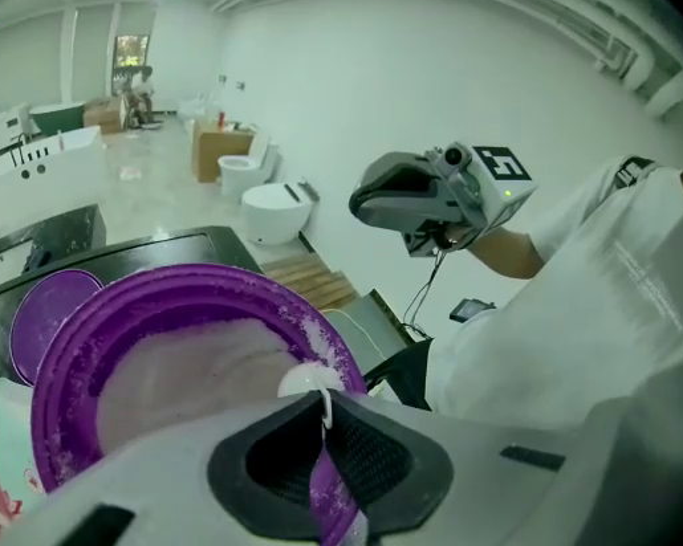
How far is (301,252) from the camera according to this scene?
203.1 cm

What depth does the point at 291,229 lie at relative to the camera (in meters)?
1.92

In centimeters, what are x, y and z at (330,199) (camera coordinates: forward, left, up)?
(178.3, 8.8, 67.1)

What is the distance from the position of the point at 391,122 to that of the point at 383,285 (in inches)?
48.59

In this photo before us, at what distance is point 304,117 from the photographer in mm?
1742

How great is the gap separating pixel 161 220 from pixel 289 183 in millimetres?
1345

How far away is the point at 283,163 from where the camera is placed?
2.08 m

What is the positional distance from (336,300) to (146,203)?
2240mm

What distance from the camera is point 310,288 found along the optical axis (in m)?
1.62

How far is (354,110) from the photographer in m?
1.42

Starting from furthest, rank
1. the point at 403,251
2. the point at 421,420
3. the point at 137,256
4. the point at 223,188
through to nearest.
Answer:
the point at 223,188
the point at 403,251
the point at 137,256
the point at 421,420

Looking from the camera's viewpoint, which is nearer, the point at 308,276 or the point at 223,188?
the point at 308,276

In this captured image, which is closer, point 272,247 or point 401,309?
point 401,309

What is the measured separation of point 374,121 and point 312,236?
118.0 centimetres

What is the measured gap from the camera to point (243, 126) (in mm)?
2077

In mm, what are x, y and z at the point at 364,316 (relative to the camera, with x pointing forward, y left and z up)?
(1541, -179, -334)

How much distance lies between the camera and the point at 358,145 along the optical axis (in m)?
1.48

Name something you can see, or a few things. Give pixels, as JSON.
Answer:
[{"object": "purple scoop", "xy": [328, 481]}]
